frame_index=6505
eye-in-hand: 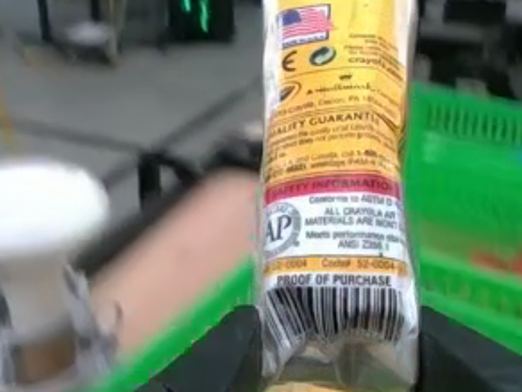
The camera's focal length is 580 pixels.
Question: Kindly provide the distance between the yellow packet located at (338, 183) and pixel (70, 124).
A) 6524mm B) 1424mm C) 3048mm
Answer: C) 3048mm

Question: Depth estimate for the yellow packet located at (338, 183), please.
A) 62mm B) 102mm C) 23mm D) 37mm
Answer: B) 102mm

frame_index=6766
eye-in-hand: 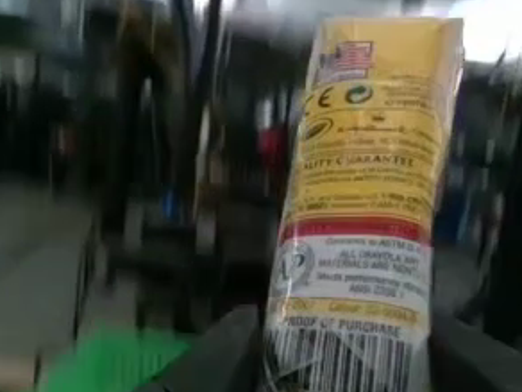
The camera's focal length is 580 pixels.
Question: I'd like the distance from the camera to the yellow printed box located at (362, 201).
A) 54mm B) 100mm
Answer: B) 100mm

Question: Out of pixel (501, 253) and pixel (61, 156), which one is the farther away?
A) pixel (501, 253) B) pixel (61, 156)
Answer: B) pixel (61, 156)

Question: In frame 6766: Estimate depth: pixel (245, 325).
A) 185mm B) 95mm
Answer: B) 95mm

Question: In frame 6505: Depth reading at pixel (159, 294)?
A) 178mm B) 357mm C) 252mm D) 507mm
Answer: D) 507mm

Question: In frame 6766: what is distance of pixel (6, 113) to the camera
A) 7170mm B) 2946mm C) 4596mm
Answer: C) 4596mm

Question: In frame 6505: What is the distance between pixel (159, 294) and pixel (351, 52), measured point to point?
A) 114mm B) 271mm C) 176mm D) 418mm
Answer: D) 418mm

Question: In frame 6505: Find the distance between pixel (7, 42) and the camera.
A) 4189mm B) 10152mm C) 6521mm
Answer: A) 4189mm

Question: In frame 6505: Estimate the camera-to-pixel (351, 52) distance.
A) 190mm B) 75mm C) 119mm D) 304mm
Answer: C) 119mm

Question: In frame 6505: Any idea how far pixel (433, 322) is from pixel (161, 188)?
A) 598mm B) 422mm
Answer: A) 598mm

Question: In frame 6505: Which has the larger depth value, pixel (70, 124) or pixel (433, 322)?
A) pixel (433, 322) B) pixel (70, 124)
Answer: B) pixel (70, 124)

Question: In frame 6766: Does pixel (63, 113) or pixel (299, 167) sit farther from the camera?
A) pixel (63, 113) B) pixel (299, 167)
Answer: A) pixel (63, 113)

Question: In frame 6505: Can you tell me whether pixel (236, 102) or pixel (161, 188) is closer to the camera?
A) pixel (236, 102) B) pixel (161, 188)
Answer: B) pixel (161, 188)

